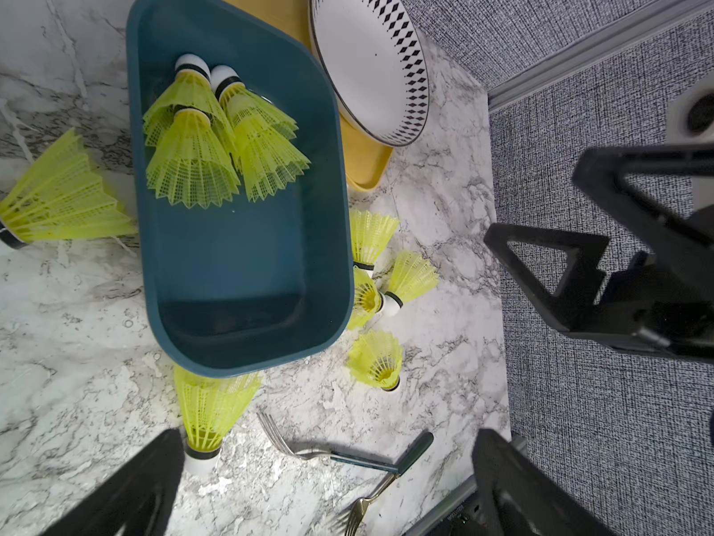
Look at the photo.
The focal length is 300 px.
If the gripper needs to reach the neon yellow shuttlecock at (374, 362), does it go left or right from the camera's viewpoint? right
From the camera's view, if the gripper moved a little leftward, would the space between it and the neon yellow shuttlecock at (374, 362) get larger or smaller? larger
